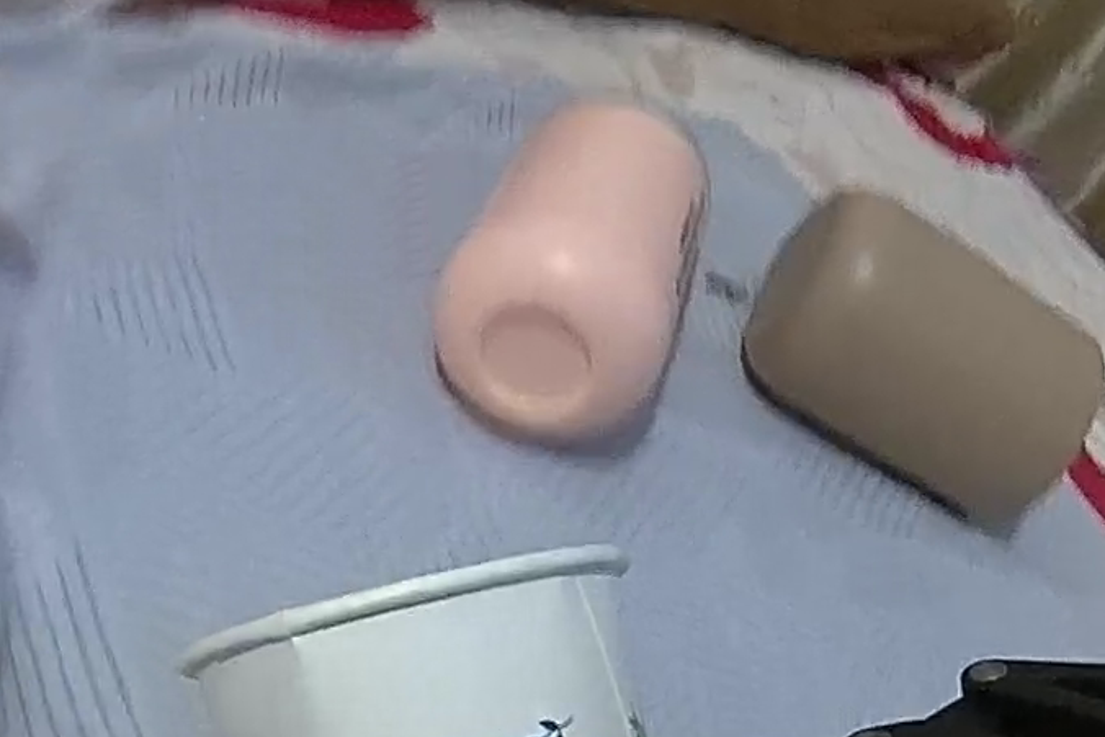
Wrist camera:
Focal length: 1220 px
1. If you reflected this image in a mirror held along its bottom edge, would the reflection show the taupe cylinder located at [929, 352] to the left or right of the pink bottle located at [577, 270]?
right
2. To narrow the gap between the pink bottle located at [577, 270] and the taupe cylinder located at [929, 352] by nudging only the taupe cylinder located at [929, 352], which side of the taupe cylinder located at [929, 352] do you touch, right or left, in the camera's view?
right
